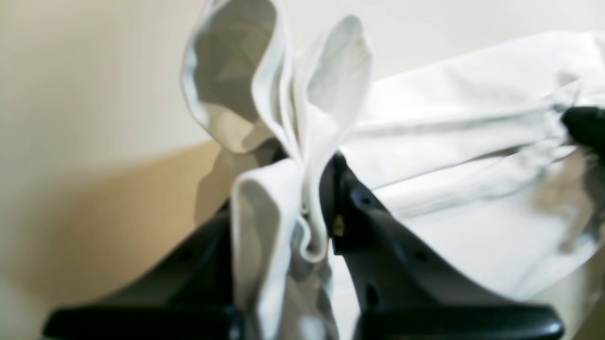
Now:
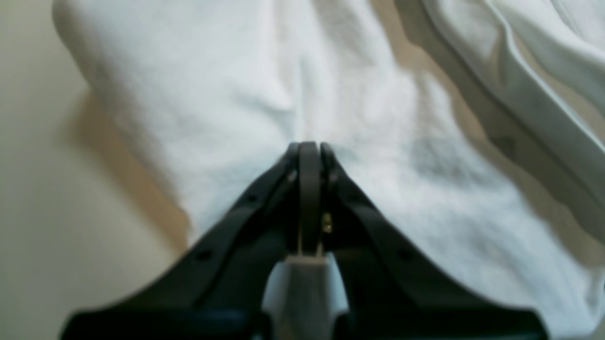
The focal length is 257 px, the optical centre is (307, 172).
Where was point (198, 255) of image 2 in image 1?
on the gripper
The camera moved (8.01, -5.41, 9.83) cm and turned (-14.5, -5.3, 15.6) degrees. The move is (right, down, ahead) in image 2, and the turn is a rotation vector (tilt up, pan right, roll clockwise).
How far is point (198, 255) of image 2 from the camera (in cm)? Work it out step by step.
Same point in image 1: it moves with the camera, so can't triangulate
Depth by eye ≈ 6.4 cm
